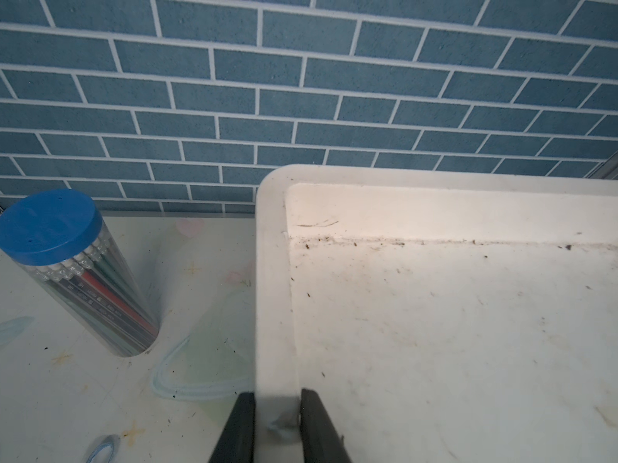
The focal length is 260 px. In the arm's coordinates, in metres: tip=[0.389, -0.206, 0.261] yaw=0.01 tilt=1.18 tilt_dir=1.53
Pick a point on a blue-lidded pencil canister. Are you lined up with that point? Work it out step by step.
Blue-lidded pencil canister: pixel (52, 234)
Where the gripper would land, going straight down: (277, 395)
Offset right in the picture ≈ -0.165 m
Offset up in the picture ≈ 0.112 m
Picture right, in the arm's axes = (cos(yaw), sin(yaw)) = (cos(0.01), sin(0.01)) = (1.000, 0.010)
Picture up, in the arm's axes = (-sin(yaw), cos(yaw)) = (-0.010, 1.000)
Move = offset right × picture right + offset up × picture up = -0.165 × (1.000, 0.010) + 0.112 × (-0.010, 1.000) = (-0.166, 0.110) m
New position = tip + move = (0.389, -0.206) + (-0.166, 0.110) = (0.223, -0.096) m
Length of the move = √((-0.166)² + 0.110²) = 0.199 m
Lined up (within 0.02 m)? 0.199 ≥ 0.02, so no
